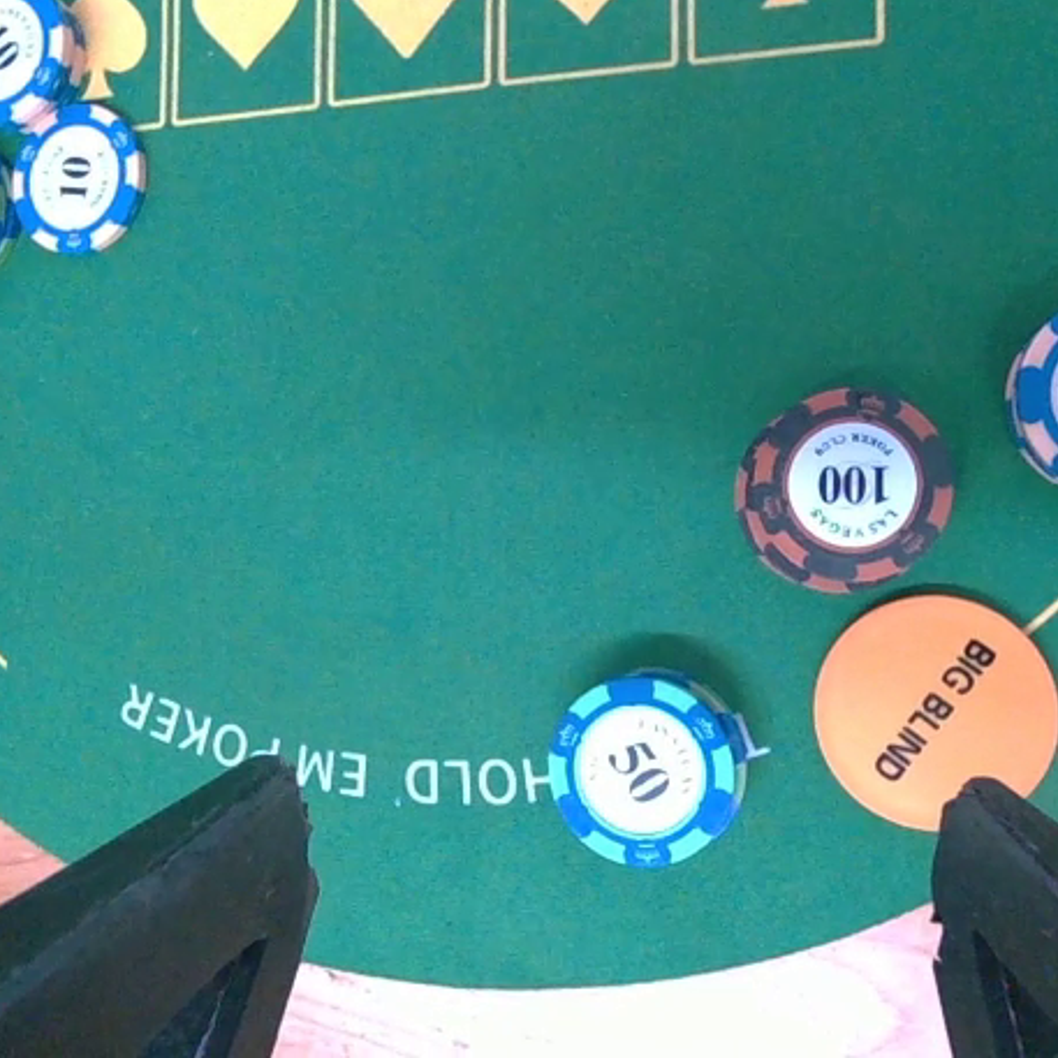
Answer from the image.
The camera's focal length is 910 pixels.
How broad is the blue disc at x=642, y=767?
0.040 meters
